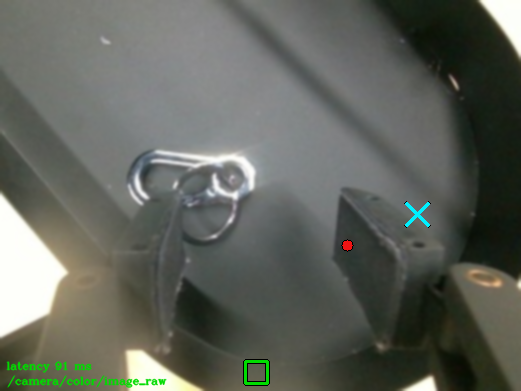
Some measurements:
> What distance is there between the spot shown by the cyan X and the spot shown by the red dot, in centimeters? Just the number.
6.2
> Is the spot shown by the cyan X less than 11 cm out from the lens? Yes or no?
No.
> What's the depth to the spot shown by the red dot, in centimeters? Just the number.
9.7
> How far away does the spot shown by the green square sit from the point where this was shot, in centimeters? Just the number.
13.7
